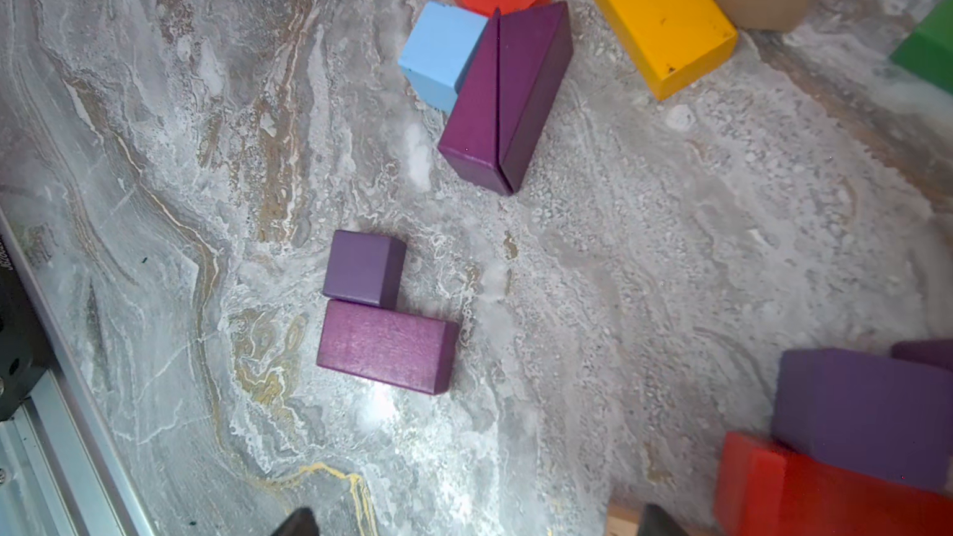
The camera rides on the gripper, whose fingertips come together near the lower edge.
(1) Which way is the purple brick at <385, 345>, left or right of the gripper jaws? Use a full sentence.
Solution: With the gripper as reference, the purple brick at <385, 345> sits to the left.
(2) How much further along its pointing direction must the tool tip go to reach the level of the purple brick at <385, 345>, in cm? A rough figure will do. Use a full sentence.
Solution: The fingertips would come level with the purple brick at <385, 345> after a forward move of 9 centimeters.
